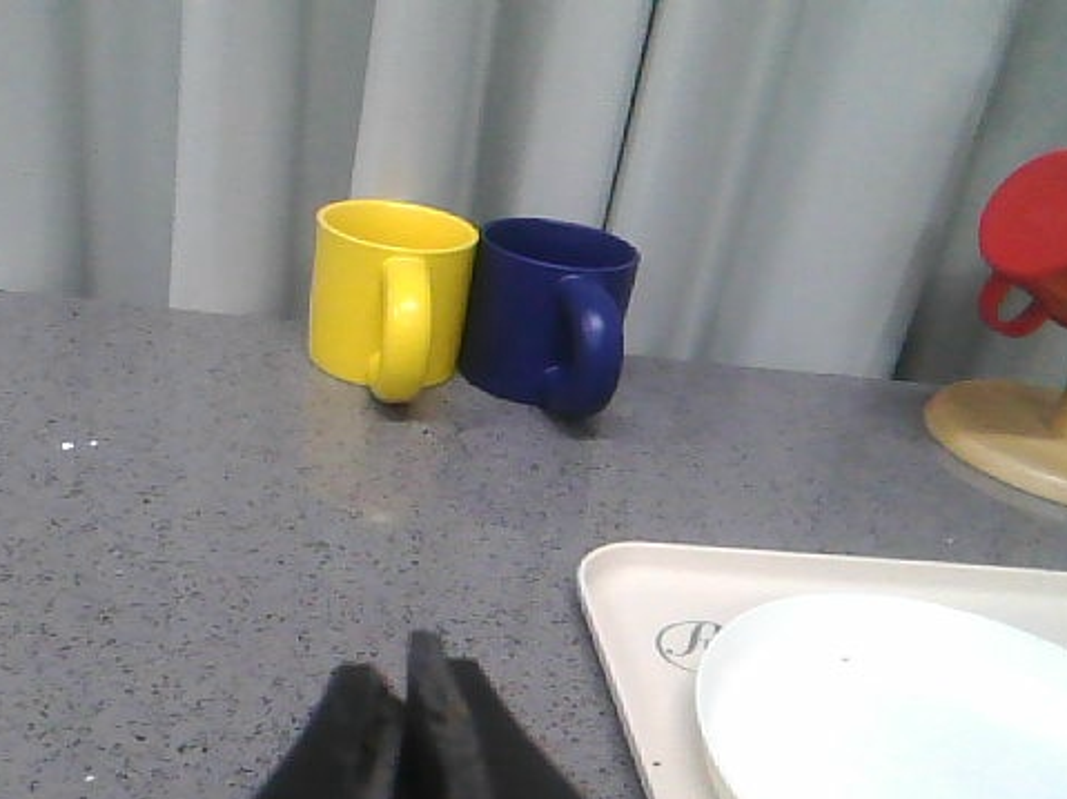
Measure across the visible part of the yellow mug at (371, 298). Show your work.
Physical size ≈ 8.4 cm
Opposite edges: (313, 288), (465, 314)
Size in the image = sqrt((465 - 313)^2 + (314 - 288)^2) = 154 px
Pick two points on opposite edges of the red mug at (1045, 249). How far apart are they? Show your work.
Physical size ≈ 8.0 cm
Opposite edges: (1045, 154), (1045, 319)
Size in the image = 319 - 154 = 165 px
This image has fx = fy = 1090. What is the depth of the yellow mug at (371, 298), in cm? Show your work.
Depth = focal length * physical size / size in the image = 1090 * 8.4 / 154 = 59.5 cm
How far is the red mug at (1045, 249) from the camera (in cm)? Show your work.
Depth = focal length * physical size / size in the image = 1090 * 8.0 / 165 = 52.8 cm
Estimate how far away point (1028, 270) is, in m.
0.53
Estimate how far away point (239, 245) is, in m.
0.65
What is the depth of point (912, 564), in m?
0.47
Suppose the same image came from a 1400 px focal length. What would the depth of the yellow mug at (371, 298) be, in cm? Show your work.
Depth = focal length * physical size / size in the image = 1400 * 8.4 / 154 = 76.4 cm
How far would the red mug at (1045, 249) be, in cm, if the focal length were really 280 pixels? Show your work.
Depth = focal length * physical size / size in the image = 280 * 8.0 / 165 = 13.6 cm
